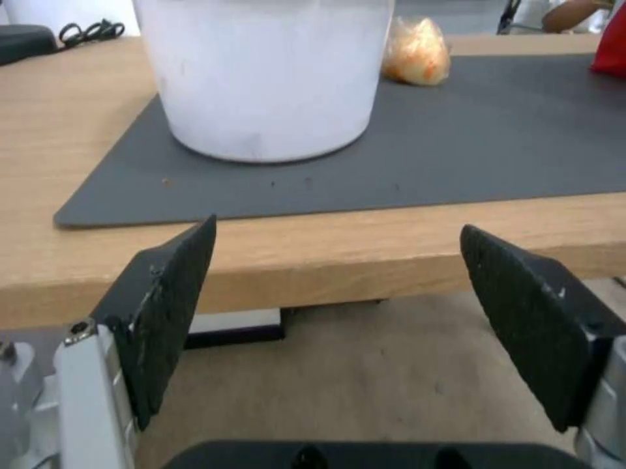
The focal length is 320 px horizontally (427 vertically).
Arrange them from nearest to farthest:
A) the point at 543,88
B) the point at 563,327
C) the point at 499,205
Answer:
the point at 563,327, the point at 499,205, the point at 543,88

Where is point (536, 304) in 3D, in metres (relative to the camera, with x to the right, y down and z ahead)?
(0.061, 0.014, 0.086)

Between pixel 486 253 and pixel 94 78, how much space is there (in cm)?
51.8

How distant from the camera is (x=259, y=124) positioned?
0.226 m

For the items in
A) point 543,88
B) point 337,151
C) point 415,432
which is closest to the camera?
point 337,151

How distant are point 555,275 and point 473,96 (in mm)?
344

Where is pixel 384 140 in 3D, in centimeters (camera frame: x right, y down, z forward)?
(6.5, -6.4, 28.5)

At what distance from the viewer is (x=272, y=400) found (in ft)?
3.189

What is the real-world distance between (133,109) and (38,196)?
5.97 inches

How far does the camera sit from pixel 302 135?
238 millimetres

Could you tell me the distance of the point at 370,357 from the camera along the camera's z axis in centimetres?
108.2

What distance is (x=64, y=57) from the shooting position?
1.723 ft

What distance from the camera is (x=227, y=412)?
942 mm

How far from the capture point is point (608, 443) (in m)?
0.070

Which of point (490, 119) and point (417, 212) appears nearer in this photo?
point (417, 212)

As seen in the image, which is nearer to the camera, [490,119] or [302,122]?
[302,122]

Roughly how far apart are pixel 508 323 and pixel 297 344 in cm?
106.5

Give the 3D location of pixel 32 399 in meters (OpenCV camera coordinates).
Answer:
(-0.066, 0.029, 0.074)

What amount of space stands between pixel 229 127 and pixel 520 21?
237.8 cm

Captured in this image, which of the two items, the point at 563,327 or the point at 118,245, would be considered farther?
the point at 118,245

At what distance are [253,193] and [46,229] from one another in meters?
0.127

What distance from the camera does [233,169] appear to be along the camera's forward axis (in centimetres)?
24.4

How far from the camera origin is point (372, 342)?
1.131 metres
